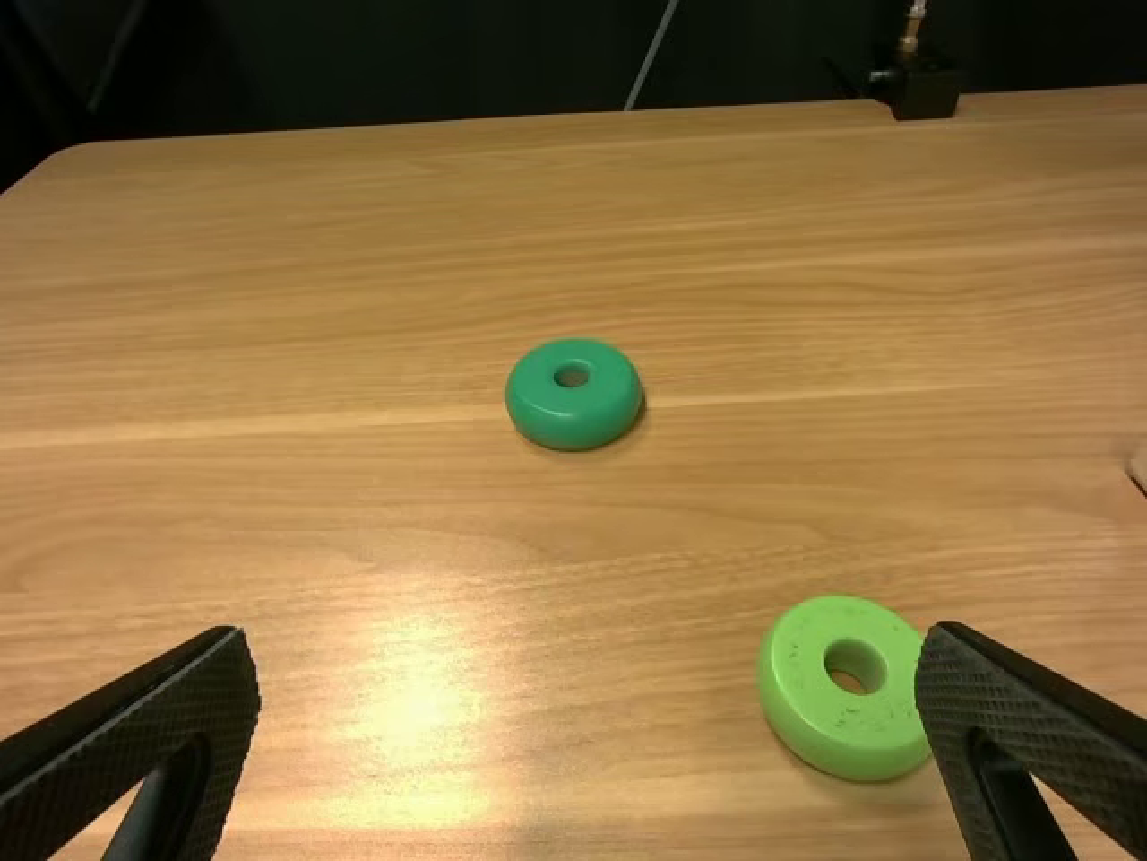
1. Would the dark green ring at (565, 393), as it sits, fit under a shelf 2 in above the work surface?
yes
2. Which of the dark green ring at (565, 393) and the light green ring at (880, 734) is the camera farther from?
dark green ring
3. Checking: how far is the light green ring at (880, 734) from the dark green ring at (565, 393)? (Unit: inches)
6.5
